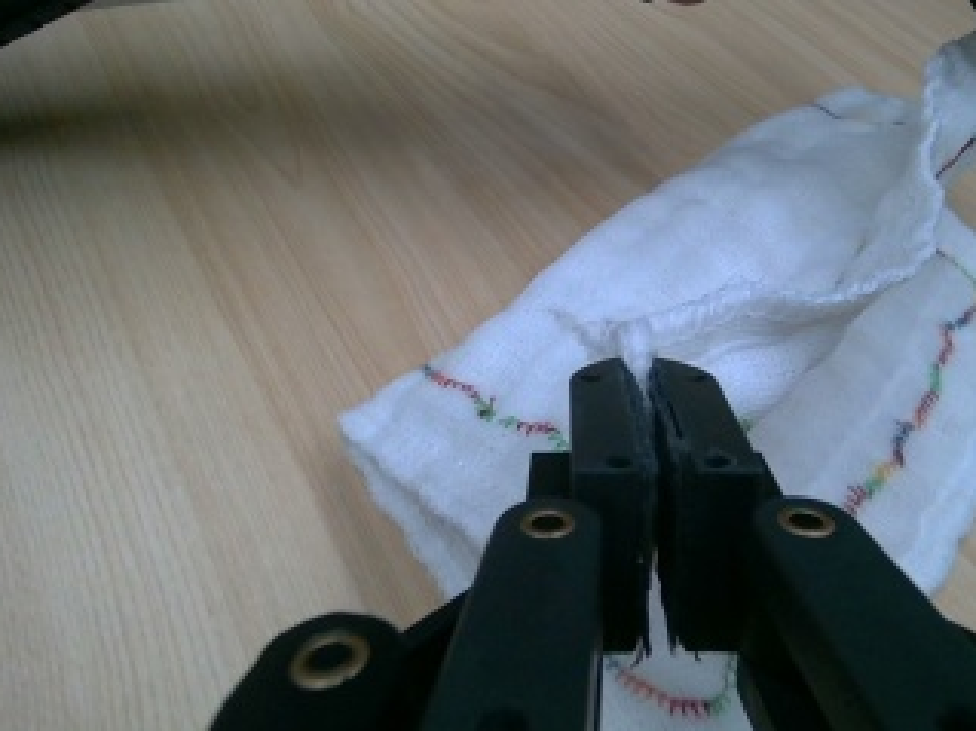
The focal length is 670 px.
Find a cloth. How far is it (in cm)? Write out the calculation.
Location: (793, 270)
Edge pixels: (671, 181), (931, 588)
Size in pixels = √((931 − 671)² + (588 − 181)²) = 483 px
Actual size ≈ 15.1 cm
Distance from the camera = focal length × actual size ÷ size in pixels = 670 × 15.1 ÷ 483 = 20.9 cm
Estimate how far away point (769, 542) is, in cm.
6.7
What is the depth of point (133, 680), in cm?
14.6
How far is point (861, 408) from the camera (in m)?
0.22
